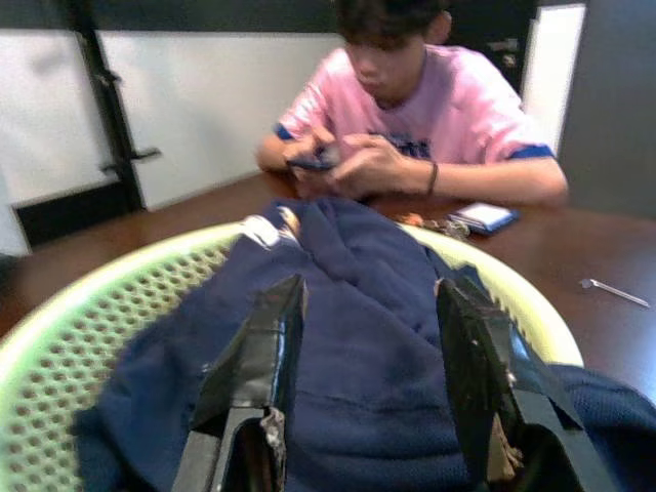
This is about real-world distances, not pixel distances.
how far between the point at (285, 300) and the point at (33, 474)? ~18.5 centimetres
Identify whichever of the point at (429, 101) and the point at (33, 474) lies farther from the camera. the point at (429, 101)
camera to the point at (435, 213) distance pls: ~58.4 centimetres
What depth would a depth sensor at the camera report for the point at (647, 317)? ~33.3 centimetres
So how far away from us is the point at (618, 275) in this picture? ~39.4 centimetres
